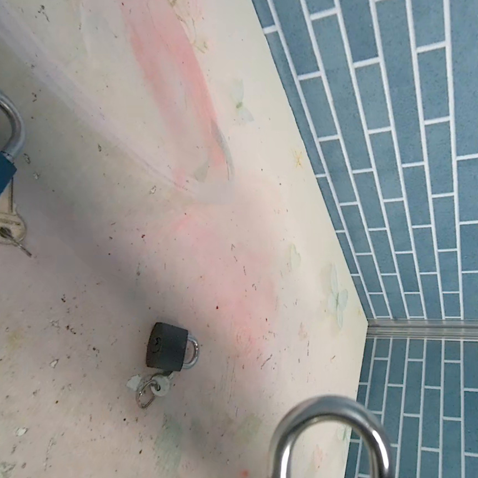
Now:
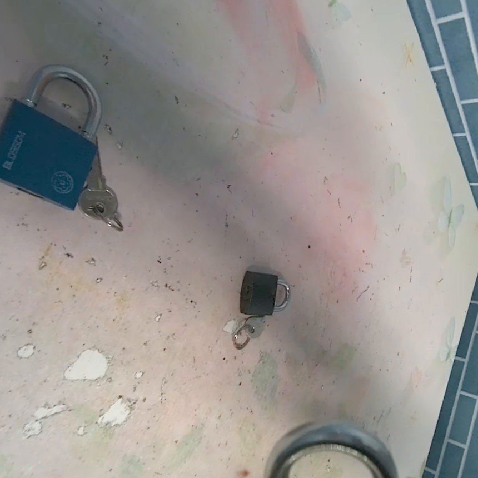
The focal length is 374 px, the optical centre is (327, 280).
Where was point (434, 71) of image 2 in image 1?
[318, 177]
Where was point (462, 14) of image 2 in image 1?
[337, 136]
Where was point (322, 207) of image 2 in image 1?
[229, 272]
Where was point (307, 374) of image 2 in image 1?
[211, 447]
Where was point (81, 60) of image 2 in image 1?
[9, 91]
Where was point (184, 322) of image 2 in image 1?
[82, 372]
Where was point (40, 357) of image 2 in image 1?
out of view
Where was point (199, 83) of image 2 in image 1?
[122, 138]
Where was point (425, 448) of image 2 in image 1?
out of view
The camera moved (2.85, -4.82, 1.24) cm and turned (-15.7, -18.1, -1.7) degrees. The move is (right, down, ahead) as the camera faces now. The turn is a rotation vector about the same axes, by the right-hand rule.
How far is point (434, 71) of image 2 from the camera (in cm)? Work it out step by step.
Same point in image 1: (318, 177)
Lens distortion: small, but non-square pixels can throw off triangulation
Estimated depth ≈ 54.0 cm
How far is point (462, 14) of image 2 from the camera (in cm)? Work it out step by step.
Same point in image 1: (337, 136)
Lens distortion: small, but non-square pixels can throw off triangulation
Estimated depth ≈ 45.7 cm
